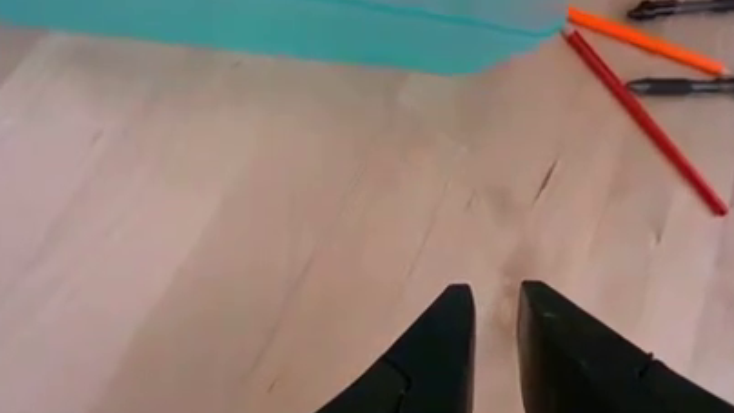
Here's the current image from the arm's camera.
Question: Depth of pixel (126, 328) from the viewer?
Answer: 249 mm.

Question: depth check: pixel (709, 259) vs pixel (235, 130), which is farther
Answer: Pixel (709, 259).

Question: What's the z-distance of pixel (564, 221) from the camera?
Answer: 331 mm.

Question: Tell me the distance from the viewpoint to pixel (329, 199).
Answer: 287 mm.

